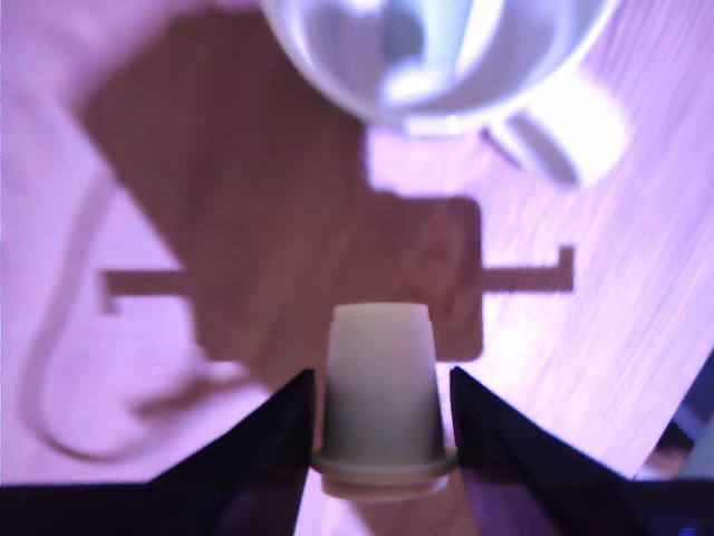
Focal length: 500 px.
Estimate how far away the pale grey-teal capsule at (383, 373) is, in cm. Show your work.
True span ≈ 4.4 cm
Edges: (383, 303), (383, 500)
Apparent span = 500 - 303 = 197 px
Distance from the camera = focal length · true span / apparent span = 500 · 4.4 / 197 = 11.2 cm
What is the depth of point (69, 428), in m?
0.219
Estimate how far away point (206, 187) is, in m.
0.199
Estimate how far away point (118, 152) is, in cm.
19.8
